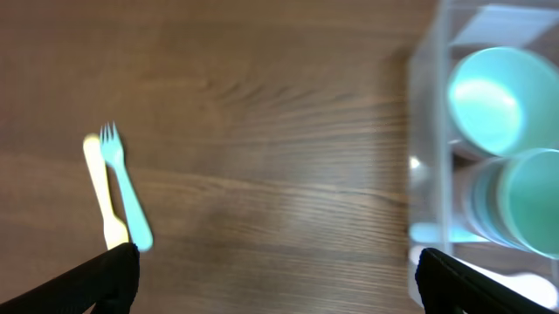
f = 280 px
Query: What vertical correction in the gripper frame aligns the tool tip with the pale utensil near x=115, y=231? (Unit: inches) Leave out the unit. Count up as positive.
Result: -5.6
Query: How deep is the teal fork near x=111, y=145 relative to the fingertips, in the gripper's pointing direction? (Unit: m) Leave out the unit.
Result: 0.234
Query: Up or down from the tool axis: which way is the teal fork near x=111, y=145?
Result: down
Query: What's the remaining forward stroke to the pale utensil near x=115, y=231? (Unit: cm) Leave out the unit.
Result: 17.7
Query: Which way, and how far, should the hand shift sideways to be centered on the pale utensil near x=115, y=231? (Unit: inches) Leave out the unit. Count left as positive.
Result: 7.3
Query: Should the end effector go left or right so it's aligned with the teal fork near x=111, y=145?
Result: left
